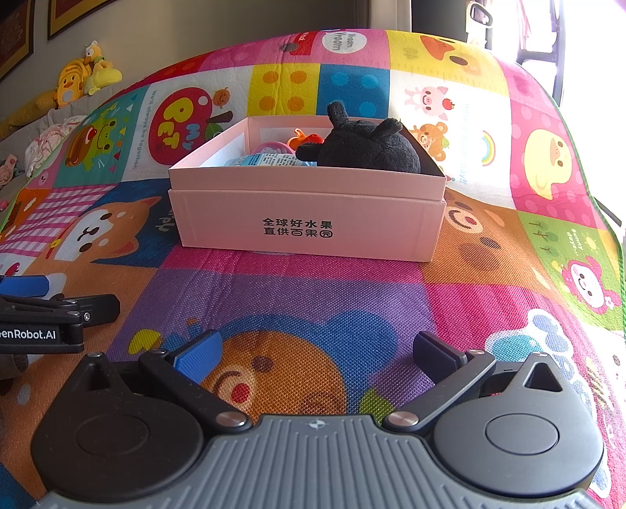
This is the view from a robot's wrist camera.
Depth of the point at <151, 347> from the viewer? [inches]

roughly 5.7 in

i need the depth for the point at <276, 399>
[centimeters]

roughly 12.8 cm

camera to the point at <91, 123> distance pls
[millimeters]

roughly 385 mm

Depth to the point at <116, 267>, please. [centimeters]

roughly 20.5 cm

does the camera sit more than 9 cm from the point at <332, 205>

yes

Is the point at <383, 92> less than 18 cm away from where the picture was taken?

no

